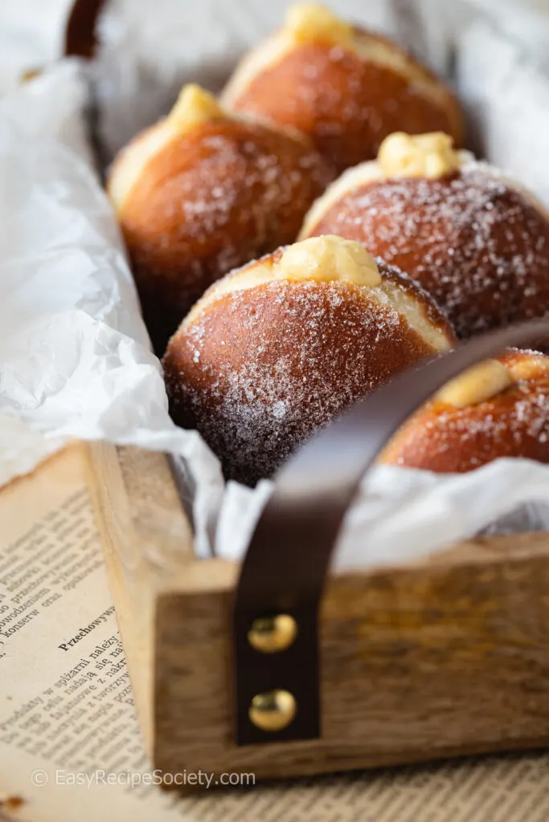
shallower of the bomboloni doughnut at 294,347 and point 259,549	Point 259,549
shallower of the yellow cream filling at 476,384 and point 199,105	The yellow cream filling at 476,384
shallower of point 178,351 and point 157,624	Point 157,624
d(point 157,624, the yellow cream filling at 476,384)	11 cm
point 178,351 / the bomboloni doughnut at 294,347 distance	5 cm
